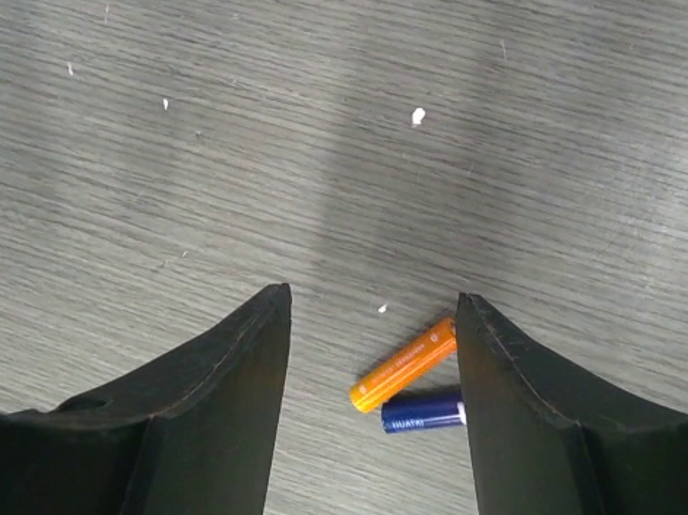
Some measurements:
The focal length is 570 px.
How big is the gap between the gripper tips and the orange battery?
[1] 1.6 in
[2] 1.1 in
[1]
